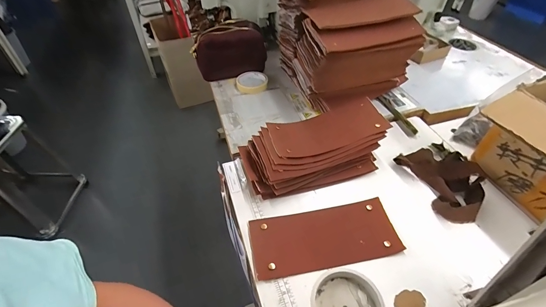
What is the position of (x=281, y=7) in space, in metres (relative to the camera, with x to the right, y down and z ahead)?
(0.022, -0.377, 0.739)

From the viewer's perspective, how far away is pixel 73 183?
1349 mm

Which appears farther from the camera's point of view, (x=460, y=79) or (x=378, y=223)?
(x=460, y=79)

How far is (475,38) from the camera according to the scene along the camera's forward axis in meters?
1.005

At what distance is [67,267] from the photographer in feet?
1.064

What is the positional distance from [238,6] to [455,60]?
2.321ft

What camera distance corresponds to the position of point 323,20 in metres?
0.610

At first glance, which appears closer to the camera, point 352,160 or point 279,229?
point 279,229

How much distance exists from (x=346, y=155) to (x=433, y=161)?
0.553 feet

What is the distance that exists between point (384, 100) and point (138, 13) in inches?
83.66

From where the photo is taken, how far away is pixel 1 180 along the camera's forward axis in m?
1.044

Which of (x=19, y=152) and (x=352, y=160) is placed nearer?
(x=352, y=160)

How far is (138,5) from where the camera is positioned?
6.823 feet

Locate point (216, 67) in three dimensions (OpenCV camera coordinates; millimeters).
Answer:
(-160, -242, 801)

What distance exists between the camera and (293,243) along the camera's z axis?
0.501 metres

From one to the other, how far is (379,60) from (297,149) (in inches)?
11.92

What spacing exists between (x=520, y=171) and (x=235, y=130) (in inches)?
22.59

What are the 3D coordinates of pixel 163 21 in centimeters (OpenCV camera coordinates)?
(-63.3, -76.4, 165.7)

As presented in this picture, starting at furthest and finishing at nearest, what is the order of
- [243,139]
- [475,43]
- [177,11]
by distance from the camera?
[177,11]
[475,43]
[243,139]

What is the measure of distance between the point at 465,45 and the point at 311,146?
80.2cm

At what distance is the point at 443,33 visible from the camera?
3.386ft

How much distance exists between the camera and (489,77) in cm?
84.2

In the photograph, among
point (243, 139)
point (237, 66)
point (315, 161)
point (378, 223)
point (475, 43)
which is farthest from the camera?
point (475, 43)
